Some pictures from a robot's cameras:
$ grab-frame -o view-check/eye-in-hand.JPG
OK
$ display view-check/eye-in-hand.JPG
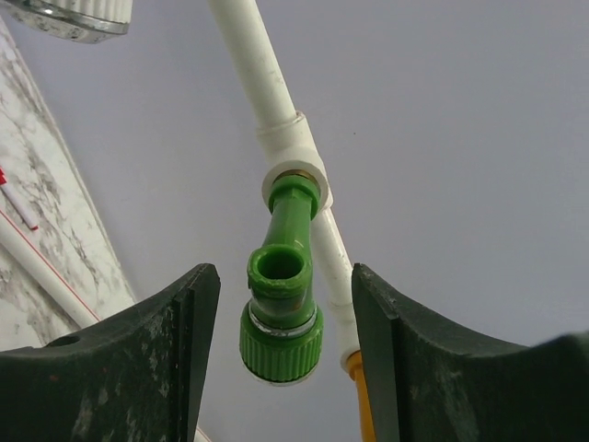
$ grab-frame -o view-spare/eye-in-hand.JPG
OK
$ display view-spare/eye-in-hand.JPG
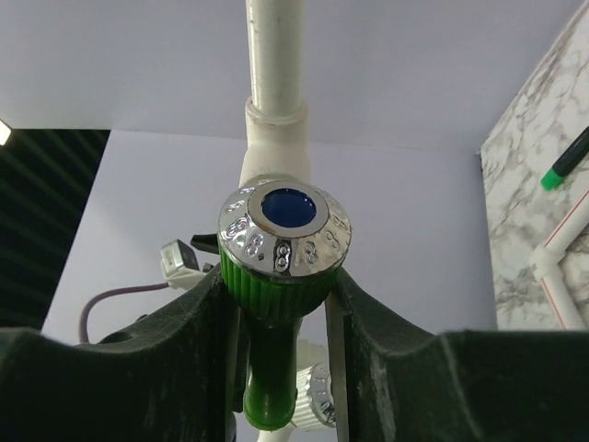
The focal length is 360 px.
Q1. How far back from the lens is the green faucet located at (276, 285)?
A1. approx. 9.1cm

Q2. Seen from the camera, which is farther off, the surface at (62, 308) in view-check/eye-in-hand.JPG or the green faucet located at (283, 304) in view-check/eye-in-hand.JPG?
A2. the surface at (62, 308) in view-check/eye-in-hand.JPG

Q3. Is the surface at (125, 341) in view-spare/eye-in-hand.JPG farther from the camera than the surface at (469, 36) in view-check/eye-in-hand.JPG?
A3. nope

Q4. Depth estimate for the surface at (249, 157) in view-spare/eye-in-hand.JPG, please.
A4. approx. 18.5cm

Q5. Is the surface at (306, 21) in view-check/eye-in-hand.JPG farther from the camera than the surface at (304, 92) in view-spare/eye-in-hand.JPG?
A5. nope

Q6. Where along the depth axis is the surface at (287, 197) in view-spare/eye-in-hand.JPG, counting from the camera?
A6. approx. 10.1cm

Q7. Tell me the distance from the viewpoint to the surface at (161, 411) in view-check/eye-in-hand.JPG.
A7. approx. 8.6cm

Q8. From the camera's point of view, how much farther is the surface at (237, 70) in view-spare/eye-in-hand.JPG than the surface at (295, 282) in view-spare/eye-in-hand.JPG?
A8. approx. 62.2cm

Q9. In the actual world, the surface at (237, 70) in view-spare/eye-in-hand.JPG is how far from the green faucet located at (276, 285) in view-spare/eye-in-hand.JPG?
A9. approx. 70.8cm

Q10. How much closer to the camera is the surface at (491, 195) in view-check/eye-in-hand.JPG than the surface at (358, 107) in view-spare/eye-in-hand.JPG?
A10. 14.7cm

